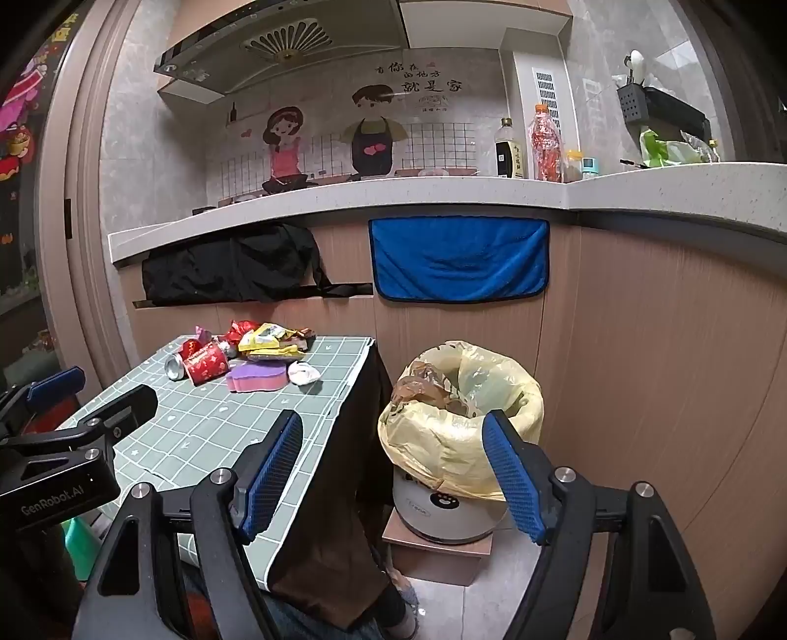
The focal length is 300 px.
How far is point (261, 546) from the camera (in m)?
0.217
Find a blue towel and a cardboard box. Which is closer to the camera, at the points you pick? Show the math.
Blue towel: pixel (424, 258), depth ≈ 58.3 cm
Cardboard box: pixel (419, 559), depth ≈ 50.8 cm
Comparison: 50.8 < 58.3
Closer: cardboard box
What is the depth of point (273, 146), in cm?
106.0
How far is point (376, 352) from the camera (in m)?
0.660
